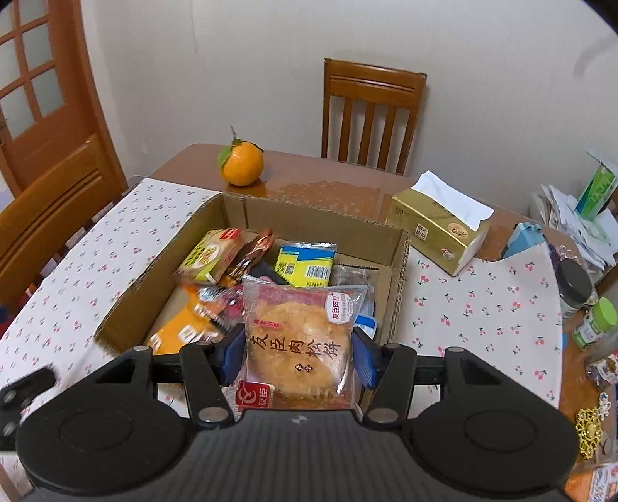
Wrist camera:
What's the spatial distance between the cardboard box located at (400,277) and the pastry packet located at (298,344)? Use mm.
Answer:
I get 171mm.
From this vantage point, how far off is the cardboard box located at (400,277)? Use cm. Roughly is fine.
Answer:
Estimated at 27cm.
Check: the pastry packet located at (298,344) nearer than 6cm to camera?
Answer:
no
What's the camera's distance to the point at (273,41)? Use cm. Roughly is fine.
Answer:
About 90cm from the camera.
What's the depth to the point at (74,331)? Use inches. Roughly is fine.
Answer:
Maybe 12in.
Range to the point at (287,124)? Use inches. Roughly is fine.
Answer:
Close to 46in.
